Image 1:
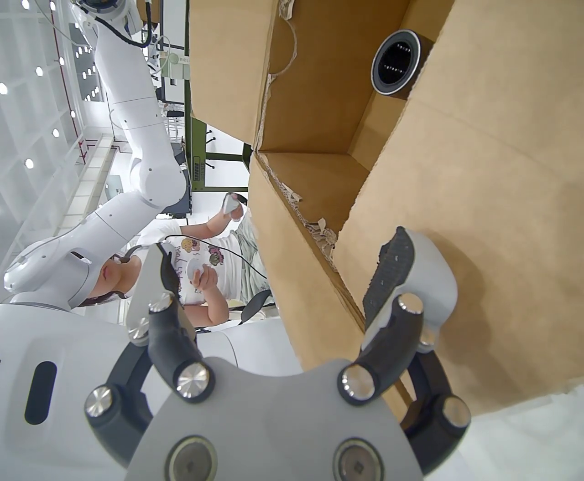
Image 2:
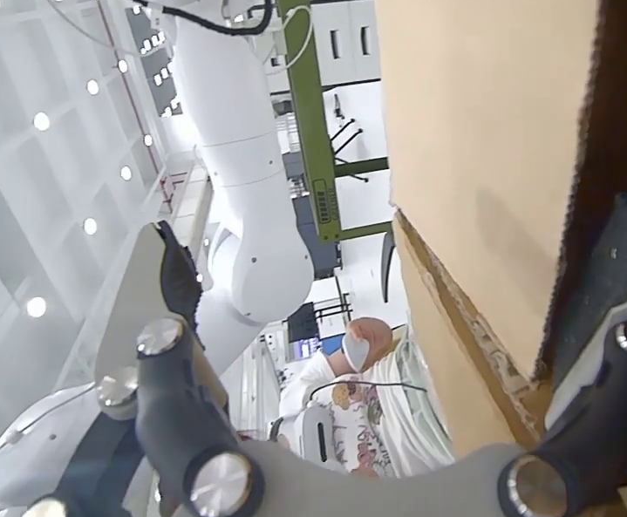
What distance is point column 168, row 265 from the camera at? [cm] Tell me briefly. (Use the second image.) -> Somewhere near 11.4 centimeters.
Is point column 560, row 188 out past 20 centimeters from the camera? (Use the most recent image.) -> No.
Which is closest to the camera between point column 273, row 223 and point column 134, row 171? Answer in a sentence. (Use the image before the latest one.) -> Point column 273, row 223 is nearer.
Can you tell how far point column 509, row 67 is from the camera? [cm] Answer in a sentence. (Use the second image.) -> The depth is 8.2 centimeters.
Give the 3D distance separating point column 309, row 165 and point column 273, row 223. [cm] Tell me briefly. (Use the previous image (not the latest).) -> Around 9.3 centimeters, point to point.
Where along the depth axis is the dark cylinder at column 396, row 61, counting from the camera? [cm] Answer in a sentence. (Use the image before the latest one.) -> The dark cylinder at column 396, row 61 sits about 19.0 centimeters away.
